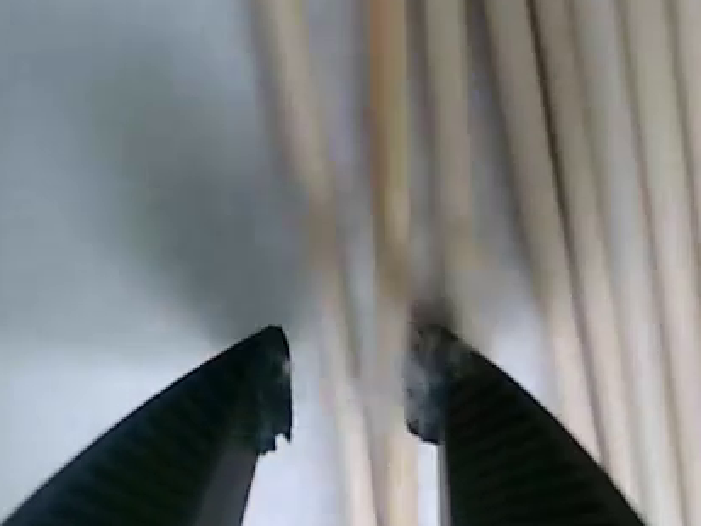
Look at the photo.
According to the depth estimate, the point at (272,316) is 12.8 cm from the camera.
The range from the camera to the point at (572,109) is 11.7 cm.
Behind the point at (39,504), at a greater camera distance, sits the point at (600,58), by 2.3 cm.
